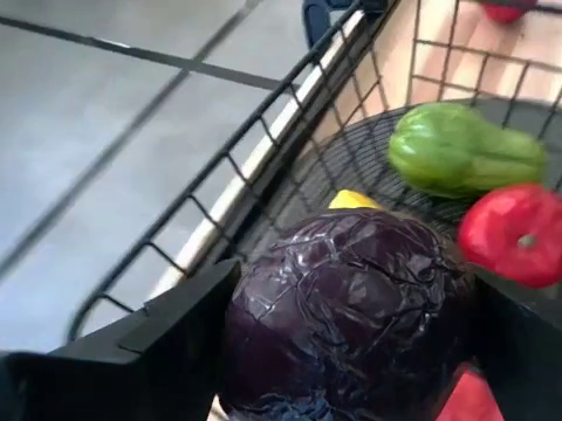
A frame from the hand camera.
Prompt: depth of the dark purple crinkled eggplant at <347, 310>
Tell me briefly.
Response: The distance between the lens and the dark purple crinkled eggplant at <347, 310> is 7.3 centimeters.

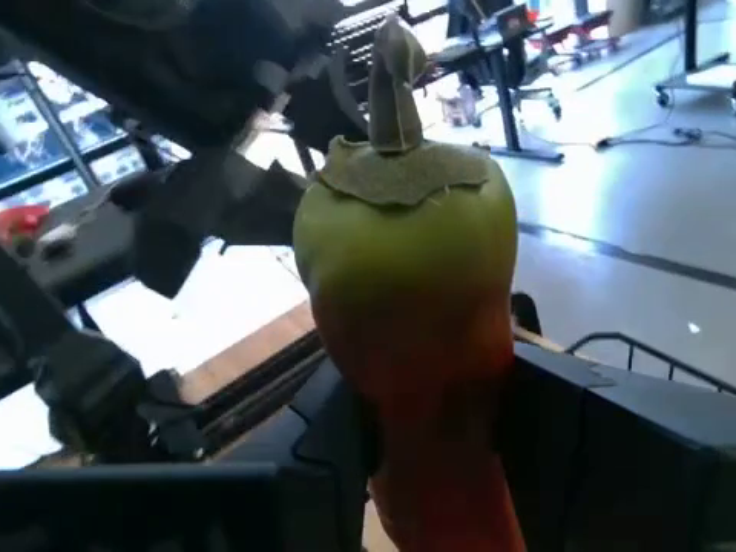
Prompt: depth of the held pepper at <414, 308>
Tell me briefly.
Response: The distance between the lens and the held pepper at <414, 308> is 7.2 centimeters.

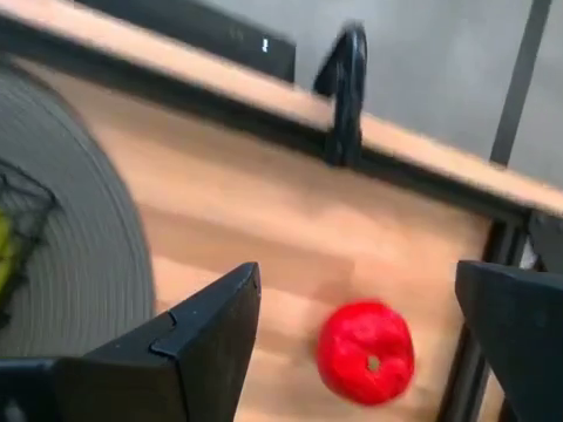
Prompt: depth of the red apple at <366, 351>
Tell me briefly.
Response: The distance between the lens and the red apple at <366, 351> is 22.6 centimeters.

